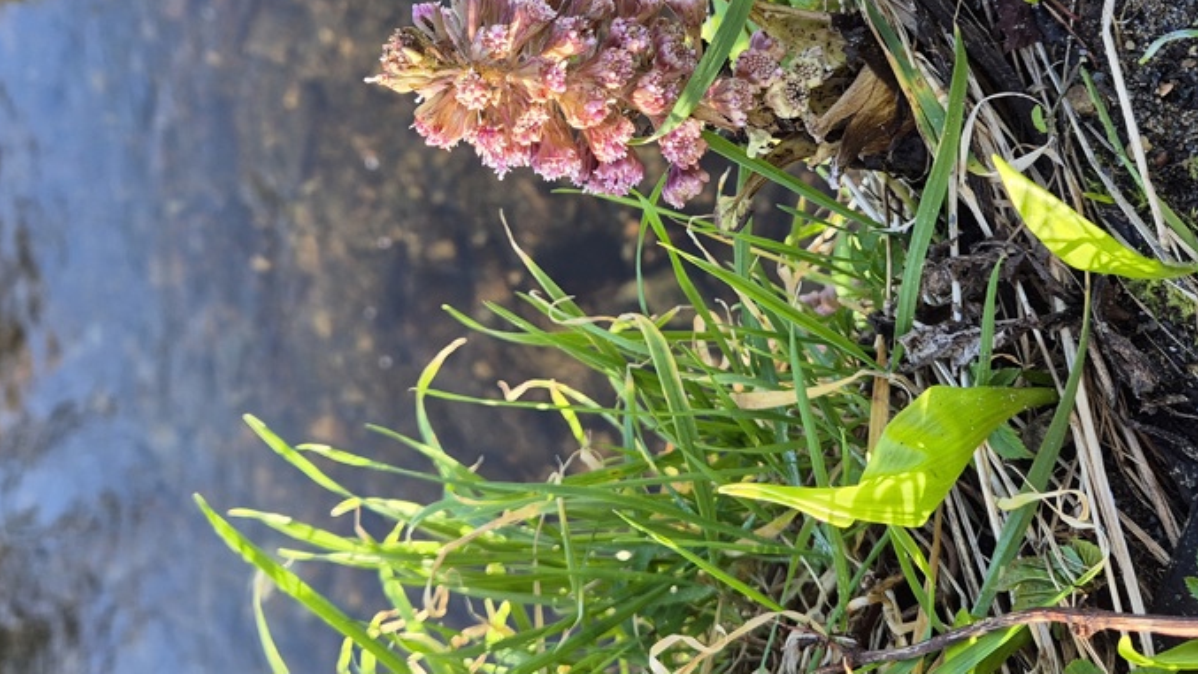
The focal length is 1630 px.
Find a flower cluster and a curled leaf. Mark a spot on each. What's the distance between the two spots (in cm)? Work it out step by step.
Flower cluster: pixel (570, 76), depth ≈ 45.6 cm
Curled leaf: pixel (908, 457), depth ≈ 44.7 cm
Gap in the image plane ≈ 14.0 cm
Depth gap = 45.6 - 44.7 = 0.9 cm
Distance = sqrt(gap in the image plane^2 + depth gap^2) = sqrt(14.0^2 + 0.9^2) = 14.0 cm
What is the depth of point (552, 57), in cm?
45.1
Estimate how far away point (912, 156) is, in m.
0.52
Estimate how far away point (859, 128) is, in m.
0.50
